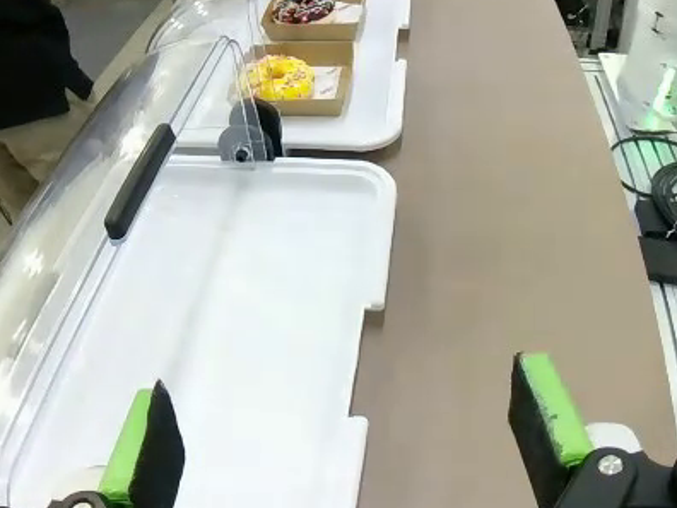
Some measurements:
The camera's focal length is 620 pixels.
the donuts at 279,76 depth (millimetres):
729
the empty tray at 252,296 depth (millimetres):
532
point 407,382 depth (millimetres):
476
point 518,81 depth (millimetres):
751
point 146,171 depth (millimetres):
351
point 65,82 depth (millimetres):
1001
